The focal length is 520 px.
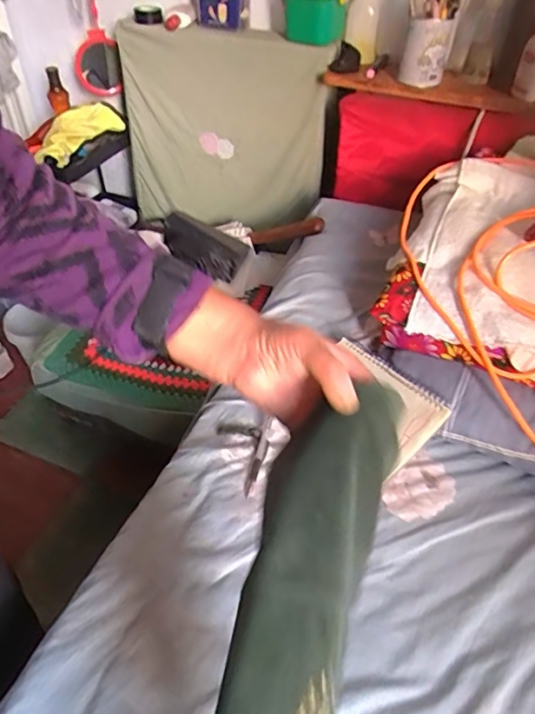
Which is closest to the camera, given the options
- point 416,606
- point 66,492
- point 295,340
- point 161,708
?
point 295,340

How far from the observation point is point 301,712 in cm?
24.6

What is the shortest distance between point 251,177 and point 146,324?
0.960 meters

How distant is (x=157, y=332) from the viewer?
0.374 meters

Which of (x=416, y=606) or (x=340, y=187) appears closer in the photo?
(x=416, y=606)

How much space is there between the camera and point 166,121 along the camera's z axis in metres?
1.230

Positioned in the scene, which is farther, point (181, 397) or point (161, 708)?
point (181, 397)

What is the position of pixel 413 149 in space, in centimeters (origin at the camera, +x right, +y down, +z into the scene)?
(27.2, -38.5, 95.7)

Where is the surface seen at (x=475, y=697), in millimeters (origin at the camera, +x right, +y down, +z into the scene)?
(198, 324, 490)

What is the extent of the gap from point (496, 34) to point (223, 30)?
1.784 feet

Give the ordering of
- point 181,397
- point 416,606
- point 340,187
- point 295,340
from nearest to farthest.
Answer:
point 295,340 → point 416,606 → point 181,397 → point 340,187

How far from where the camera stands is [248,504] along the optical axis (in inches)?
24.98

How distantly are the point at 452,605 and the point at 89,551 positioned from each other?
847 mm

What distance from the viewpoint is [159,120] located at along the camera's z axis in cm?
123.2

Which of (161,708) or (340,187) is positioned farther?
(340,187)

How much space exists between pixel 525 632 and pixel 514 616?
0.056 ft

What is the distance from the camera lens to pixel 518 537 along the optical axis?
1.986ft

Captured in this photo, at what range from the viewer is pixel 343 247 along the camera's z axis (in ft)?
3.205

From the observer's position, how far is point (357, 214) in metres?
1.028

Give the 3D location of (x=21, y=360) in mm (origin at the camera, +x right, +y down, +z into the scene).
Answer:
(-700, 11, 1466)

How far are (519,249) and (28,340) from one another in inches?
45.59

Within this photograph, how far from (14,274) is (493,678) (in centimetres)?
56.0

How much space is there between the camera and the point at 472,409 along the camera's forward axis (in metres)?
0.665
